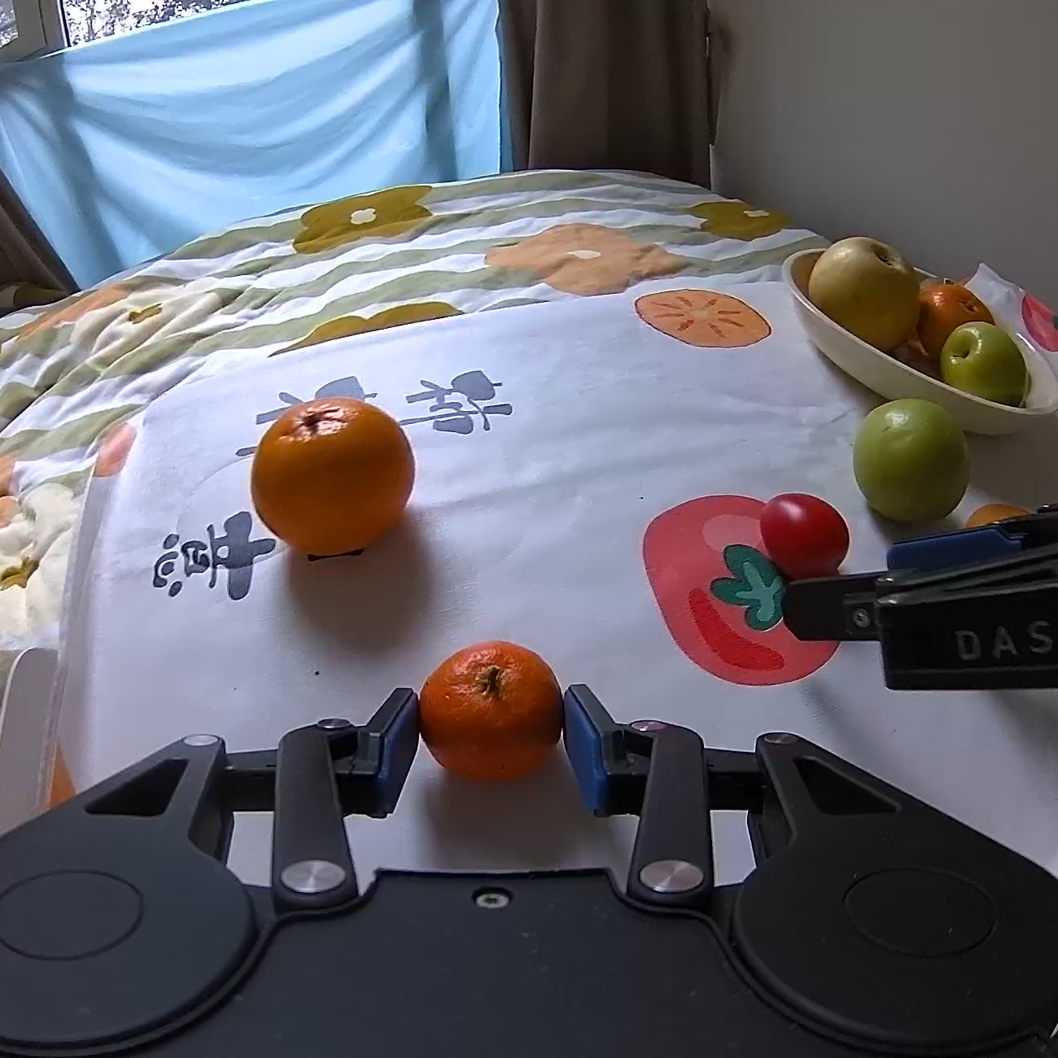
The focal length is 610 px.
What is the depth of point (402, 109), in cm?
121.3
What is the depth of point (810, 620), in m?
0.16
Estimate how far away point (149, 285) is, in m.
0.92
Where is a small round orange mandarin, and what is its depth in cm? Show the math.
Location: (491, 710)
Opposite edges: (490, 641), (490, 781)
Apparent size = 781 − 641 = 140 px
True size ≈ 3.6 cm
Depth = focal length × true size / apparent size = 610 × 3.6 / 140 = 15.7 cm
